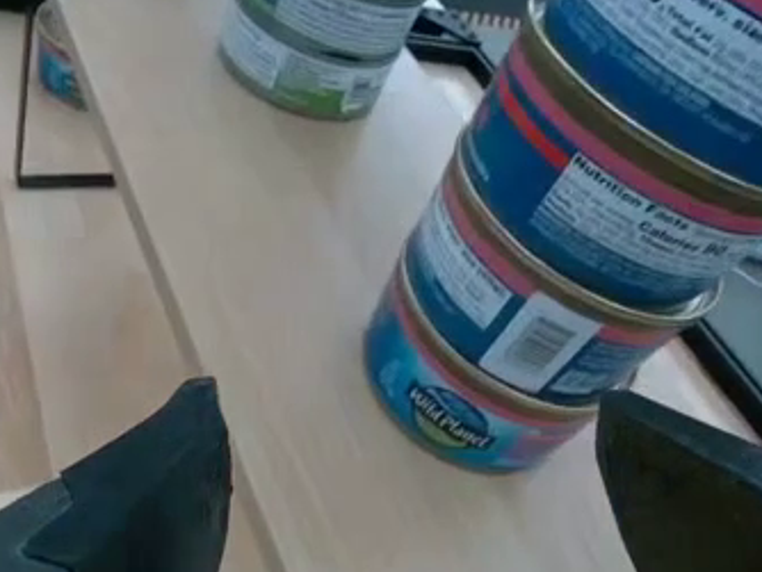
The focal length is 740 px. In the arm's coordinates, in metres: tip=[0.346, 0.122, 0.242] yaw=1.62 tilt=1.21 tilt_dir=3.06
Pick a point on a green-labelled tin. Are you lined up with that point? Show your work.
Green-labelled tin: at (322, 87)
Going straight down, the gripper lands: below the image
Offset right in the image ≈ 0.000 m
Offset up in the image ≈ 0.243 m
Image right, in the arm's axes = (cos(yaw), sin(yaw)) = (cos(1.62), sin(1.62)) = (-0.049, 0.999)
Image up, in the arm's axes = (-sin(yaw), cos(yaw)) = (-0.999, -0.049)
Move = offset right × image right + offset up × image up = 0.000 × (-0.049, 0.999) + 0.243 × (-0.999, -0.049) = (-0.243, -0.012) m
New position = tip + move = (0.346, 0.122) + (-0.243, -0.012) = (0.103, 0.110) m
Length of the move = √((-0.243)² + (-0.012)²) = 0.243 m
Lined up (within 0.02 m)? 0.243 ≥ 0.02, so no
